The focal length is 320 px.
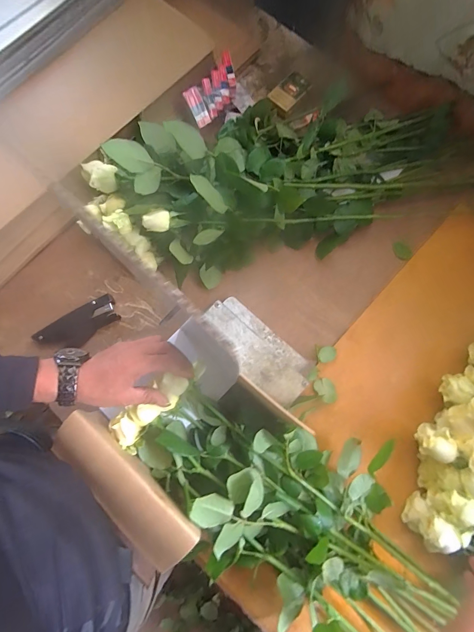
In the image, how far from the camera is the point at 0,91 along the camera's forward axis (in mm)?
631

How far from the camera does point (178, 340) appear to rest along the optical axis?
0.50 metres

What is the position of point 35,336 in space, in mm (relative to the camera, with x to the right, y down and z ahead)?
(-354, 37, 569)

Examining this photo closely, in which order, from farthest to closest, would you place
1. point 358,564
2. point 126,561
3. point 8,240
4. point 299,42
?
point 299,42
point 8,240
point 358,564
point 126,561

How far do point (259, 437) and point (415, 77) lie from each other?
0.77m

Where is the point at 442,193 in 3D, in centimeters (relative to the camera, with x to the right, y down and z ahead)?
(40.1, -23.9, 63.1)

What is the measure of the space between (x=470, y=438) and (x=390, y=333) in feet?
0.66

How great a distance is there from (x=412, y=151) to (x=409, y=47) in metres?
0.19

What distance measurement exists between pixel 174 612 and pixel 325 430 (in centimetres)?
107.8

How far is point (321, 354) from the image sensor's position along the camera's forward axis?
57.9 cm

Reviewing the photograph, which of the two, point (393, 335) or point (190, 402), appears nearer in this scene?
point (190, 402)

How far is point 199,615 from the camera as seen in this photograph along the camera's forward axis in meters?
1.13

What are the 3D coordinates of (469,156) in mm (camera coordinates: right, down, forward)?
(472, -325, 657)

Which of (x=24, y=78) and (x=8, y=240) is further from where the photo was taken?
(x=24, y=78)

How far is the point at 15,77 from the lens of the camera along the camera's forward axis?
631 mm

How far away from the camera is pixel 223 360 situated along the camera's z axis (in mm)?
497

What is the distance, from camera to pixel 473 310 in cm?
60.6

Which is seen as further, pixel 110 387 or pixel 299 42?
pixel 299 42

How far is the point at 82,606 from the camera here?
0.29m

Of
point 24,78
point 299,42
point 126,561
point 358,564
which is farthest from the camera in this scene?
point 299,42

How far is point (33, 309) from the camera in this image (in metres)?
0.61

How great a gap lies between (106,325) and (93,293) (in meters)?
0.07

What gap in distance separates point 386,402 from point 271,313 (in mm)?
254
